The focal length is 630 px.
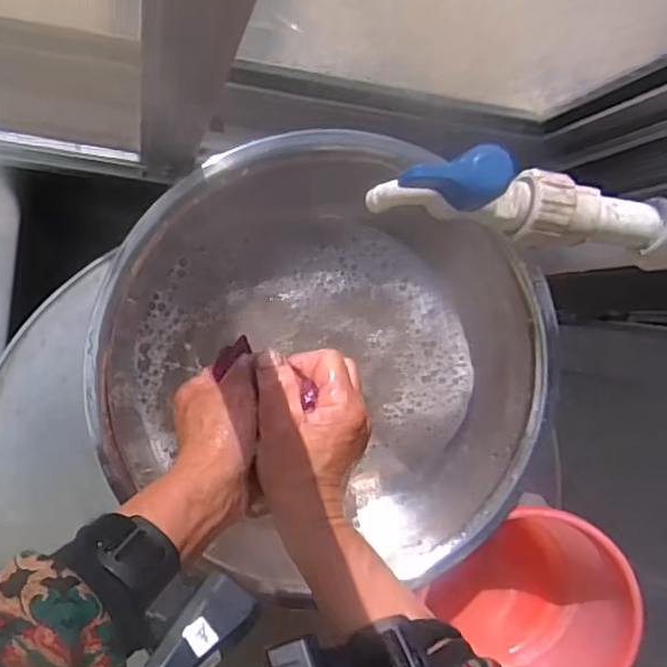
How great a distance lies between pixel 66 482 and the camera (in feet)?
1.57

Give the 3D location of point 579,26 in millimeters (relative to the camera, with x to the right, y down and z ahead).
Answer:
(433, -558, 1355)

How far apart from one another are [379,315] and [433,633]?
10.17 inches

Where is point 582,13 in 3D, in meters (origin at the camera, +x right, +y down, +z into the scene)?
(0.443, -0.587, 1.372)

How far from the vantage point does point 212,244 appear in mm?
478

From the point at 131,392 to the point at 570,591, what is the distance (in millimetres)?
428

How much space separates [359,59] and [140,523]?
3.530 feet

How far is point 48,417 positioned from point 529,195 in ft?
1.24

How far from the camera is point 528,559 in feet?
1.97

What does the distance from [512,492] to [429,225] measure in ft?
0.70

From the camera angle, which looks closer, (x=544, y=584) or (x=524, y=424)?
(x=524, y=424)

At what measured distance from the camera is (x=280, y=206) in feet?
1.62

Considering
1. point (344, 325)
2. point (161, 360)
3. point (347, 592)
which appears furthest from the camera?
point (344, 325)

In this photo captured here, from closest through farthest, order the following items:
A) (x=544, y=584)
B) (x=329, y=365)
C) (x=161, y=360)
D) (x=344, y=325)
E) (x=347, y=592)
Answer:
(x=347, y=592) → (x=329, y=365) → (x=161, y=360) → (x=344, y=325) → (x=544, y=584)

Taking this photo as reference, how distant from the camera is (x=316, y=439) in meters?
0.37

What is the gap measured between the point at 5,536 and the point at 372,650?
0.32 m

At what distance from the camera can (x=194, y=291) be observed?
0.48 meters

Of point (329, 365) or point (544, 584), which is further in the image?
point (544, 584)

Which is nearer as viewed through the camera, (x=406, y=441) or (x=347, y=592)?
(x=347, y=592)

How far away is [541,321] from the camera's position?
49.6cm

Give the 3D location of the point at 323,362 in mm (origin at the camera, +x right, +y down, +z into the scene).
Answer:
(-9, 20, 393)

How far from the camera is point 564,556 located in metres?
0.58

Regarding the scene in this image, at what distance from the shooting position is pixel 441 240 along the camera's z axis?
1.721ft
